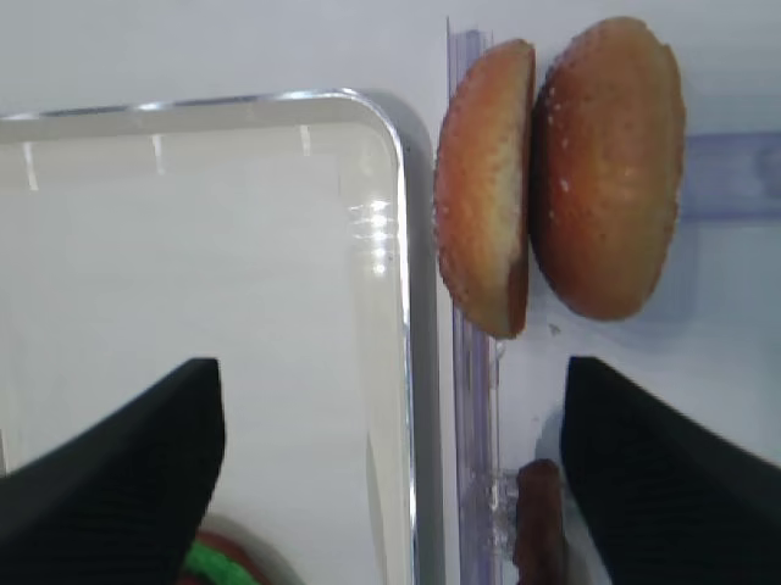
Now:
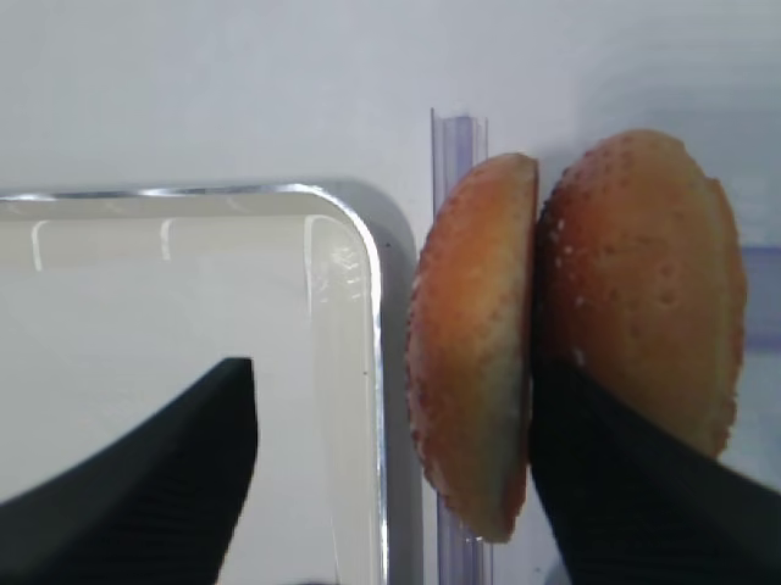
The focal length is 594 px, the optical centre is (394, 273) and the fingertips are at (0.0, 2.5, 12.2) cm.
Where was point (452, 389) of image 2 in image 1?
[470, 198]
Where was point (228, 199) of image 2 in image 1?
[248, 107]
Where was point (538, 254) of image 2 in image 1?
[536, 118]
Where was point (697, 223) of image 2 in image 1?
[651, 72]
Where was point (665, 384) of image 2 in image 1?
[626, 192]
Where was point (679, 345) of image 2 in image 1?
[636, 161]
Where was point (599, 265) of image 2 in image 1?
[579, 111]
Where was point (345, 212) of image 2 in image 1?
[370, 109]
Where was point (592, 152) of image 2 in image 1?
[577, 36]
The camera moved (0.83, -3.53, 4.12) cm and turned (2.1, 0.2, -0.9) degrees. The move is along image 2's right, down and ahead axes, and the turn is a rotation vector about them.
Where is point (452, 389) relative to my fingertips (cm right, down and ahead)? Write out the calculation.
Match in image 1: (470, 198)
Lens distortion: small
With the camera's turn undone = (470, 198) rotated by (-2.1, -0.2, 0.9) degrees = (469, 221)
Disparity in y = 221 − 389 = -168 px
Pixels from centre = 221 − 273 = -52 px
Depth = (focal length × move down − pixels from centre × move ahead) / disparity = (594 × (-3.53) − (-52) × 4.12) / (-168) = (-2096.82 − (-214.24)) / (-168) = -1882.58 / (-168) = 11.2 cm
Right of the camera = (x − centre x) × depth / focal length = (452 − 394) × 11.2 / 594 = 1.1 cm
Down from the camera = (y − centre y) × depth / focal length = (389 − 273) × 11.2 / 594 = 2.2 cm
Offset = (right, down, depth) − fingertips = (1.1, 2.2, 11.2) − (0.0, 2.5, 12.2) = (1.1, -0.3, -1.0) cm
Between the fingers? yes
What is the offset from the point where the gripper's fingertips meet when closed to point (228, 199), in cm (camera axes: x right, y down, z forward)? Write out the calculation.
Match in image 1: (248, 107)
Lens distortion: small
With the camera's turn undone = (248, 107) rotated by (-2.1, -0.2, 0.9) degrees = (250, 128)
Disparity in y = 128 − 199 = -71 px
Pixels from centre = 128 − 273 = -145 px
Depth = (focal length × move down − pixels from centre × move ahead) / disparity = (594 × (-3.53) − (-145) × 4.12) / (-71) = (-2096.82 − (-597.4)) / (-71) = -1499.42 / (-71) = 21.1 cm
Right of the camera = (x − centre x) × depth / focal length = (228 − 394) × 21.1 / 594 = -5.9 cm
Down from the camera = (y − centre y) × depth / focal length = (199 − 273) × 21.1 / 594 = -2.6 cm
Offset = (right, down, depth) − fingertips = (-5.9, -2.6, 21.1) − (0.0, 2.5, 12.2) = (-5.9, -5.1, 8.9) cm
Between the fingers? no
